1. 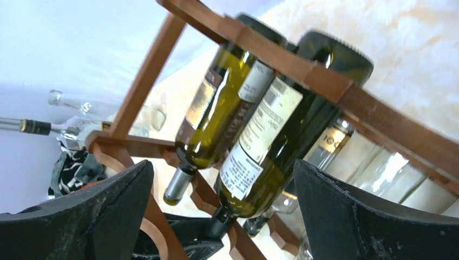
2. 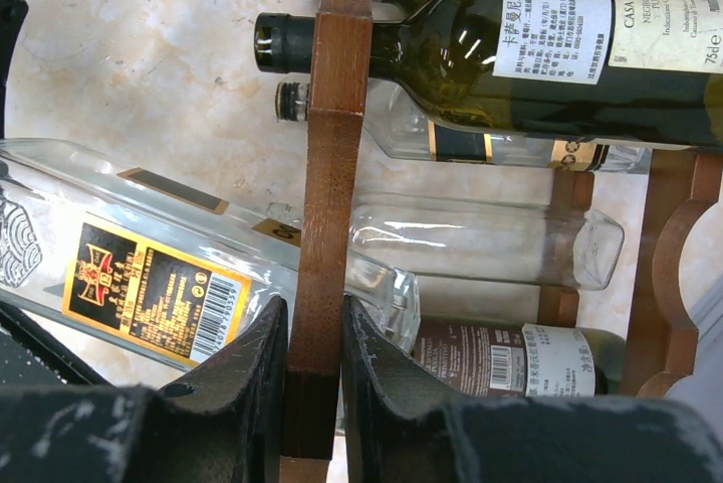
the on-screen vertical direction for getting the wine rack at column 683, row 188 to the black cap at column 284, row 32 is up
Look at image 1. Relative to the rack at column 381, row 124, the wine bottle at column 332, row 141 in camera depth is farther.
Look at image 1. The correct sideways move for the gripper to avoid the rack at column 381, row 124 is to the left.
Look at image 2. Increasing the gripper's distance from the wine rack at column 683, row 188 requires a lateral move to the left.
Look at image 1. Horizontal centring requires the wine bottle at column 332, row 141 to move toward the left.
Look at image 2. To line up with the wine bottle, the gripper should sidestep left.
